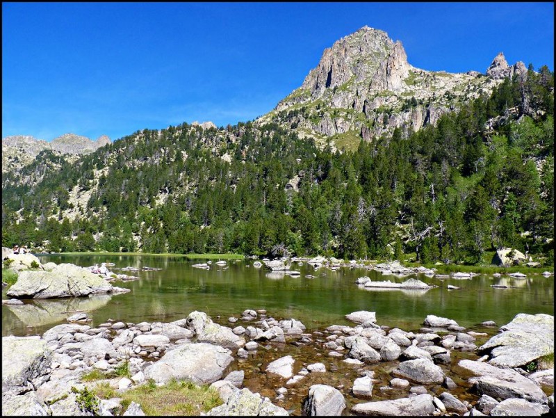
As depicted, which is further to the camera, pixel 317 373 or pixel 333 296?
pixel 333 296

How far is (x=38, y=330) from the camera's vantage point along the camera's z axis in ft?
93.4

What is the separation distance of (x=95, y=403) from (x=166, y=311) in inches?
982

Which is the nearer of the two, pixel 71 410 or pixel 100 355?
pixel 71 410

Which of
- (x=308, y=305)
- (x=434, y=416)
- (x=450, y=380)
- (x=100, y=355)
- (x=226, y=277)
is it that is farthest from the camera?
(x=226, y=277)

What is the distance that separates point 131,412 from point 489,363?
1993 centimetres

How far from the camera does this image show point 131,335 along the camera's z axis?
2581 cm

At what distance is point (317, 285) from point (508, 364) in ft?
131

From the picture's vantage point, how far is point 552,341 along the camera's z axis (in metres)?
21.5

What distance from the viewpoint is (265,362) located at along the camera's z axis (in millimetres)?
21672

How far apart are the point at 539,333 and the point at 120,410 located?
25.0m

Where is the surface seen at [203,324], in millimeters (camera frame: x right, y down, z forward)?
(-5960, 9204, 27641)

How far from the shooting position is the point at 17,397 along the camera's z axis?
37.4 feet

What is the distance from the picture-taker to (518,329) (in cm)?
2373

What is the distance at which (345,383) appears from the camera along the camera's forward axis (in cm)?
1839

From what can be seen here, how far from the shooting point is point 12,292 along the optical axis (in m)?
43.1

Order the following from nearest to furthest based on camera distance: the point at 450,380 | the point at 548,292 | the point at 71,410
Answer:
the point at 71,410, the point at 450,380, the point at 548,292

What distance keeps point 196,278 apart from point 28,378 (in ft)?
180

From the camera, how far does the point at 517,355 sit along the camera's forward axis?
805 inches

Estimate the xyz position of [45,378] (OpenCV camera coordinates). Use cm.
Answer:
(-1078, 783, 1606)

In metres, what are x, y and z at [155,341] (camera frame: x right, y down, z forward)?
(-8.71, 9.38, 24.61)

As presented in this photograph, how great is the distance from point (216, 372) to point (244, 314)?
1581 cm
